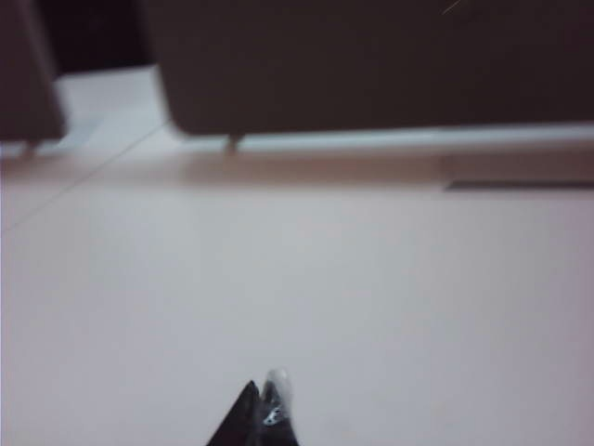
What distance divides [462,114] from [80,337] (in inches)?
19.34

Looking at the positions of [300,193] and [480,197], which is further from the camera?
[300,193]

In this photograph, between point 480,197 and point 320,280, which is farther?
point 480,197

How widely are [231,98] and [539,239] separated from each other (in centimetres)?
43.7

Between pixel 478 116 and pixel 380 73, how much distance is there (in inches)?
5.32

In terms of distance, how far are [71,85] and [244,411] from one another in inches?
59.43

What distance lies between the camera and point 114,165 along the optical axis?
0.671 m

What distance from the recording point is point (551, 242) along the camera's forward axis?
1.203ft

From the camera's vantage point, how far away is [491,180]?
1.550ft

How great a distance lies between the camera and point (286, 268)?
383 millimetres

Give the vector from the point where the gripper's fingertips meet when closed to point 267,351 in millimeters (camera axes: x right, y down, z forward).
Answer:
(-16, 56, 208)

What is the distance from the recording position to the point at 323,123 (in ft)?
1.956

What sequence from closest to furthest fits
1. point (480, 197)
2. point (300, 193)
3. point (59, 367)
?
point (59, 367) → point (480, 197) → point (300, 193)

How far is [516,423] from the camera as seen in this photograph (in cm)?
23.6

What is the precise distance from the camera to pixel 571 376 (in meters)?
0.256

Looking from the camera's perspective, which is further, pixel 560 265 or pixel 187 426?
pixel 560 265

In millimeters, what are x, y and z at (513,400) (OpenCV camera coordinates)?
(124, 104, 248)

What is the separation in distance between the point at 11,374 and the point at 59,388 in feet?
0.162

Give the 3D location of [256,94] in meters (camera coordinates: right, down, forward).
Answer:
(-0.065, -0.180, 0.597)

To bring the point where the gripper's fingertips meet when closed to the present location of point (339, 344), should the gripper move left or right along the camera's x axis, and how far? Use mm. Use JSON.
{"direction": "right", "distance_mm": 35}

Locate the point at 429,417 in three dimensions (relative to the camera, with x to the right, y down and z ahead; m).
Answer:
(0.073, 0.113, 0.245)

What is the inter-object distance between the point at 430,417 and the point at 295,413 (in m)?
0.079

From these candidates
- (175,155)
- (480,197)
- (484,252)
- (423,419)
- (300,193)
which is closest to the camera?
(423,419)

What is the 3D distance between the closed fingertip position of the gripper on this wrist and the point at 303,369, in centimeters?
20.1

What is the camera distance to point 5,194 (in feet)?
2.058

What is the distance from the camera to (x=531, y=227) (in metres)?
0.389

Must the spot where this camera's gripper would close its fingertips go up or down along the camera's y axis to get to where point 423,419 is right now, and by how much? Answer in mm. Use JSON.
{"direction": "down", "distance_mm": 77}
